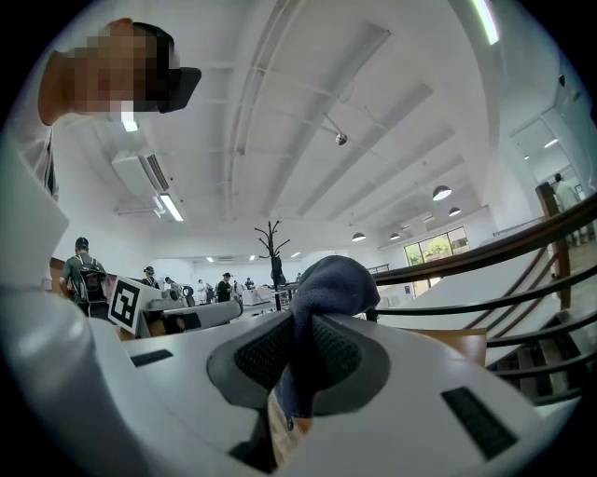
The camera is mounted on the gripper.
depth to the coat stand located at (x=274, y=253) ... 1.77 meters.
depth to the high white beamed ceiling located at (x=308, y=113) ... 2.37 meters.
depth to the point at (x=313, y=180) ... 4.44 meters.
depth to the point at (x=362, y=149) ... 3.37 meters.
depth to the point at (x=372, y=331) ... 0.07 meters.
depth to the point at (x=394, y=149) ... 3.31 meters.
